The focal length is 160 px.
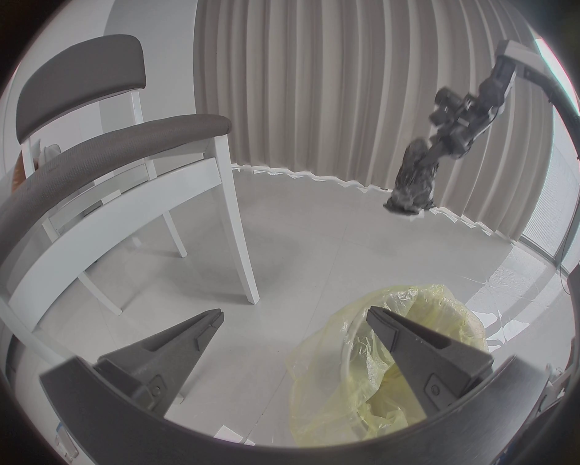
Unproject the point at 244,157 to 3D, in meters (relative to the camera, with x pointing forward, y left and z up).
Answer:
(1.599, 0.490, 0.802)

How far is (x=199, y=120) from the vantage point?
151mm

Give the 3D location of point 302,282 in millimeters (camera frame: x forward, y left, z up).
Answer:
(535, -43, -171)

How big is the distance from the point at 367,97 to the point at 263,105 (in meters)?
0.90

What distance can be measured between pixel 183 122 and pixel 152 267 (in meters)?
0.68

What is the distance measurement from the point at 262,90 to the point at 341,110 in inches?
29.40

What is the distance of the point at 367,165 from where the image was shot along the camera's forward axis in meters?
1.14

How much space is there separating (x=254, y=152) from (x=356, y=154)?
96.8cm

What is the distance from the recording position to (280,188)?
1.20m

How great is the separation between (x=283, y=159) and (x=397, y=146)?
100.2 cm

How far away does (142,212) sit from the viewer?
139 mm

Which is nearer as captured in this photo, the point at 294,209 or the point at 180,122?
the point at 180,122

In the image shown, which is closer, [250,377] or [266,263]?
[250,377]

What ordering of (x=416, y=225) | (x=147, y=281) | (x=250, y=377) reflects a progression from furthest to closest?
(x=416, y=225) → (x=147, y=281) → (x=250, y=377)

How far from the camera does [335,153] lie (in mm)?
1242

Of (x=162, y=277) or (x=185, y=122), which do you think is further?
(x=162, y=277)

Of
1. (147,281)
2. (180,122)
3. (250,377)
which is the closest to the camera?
(180,122)

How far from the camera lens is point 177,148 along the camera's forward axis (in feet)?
0.50

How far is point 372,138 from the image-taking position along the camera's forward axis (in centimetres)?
100.7

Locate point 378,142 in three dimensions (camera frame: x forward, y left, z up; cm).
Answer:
(101.6, -66.5, 67.5)

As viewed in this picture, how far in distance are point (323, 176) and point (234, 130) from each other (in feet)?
3.36

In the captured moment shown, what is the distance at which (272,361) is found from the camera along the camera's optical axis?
0.34 m

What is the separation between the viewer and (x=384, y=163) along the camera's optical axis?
1.11 m
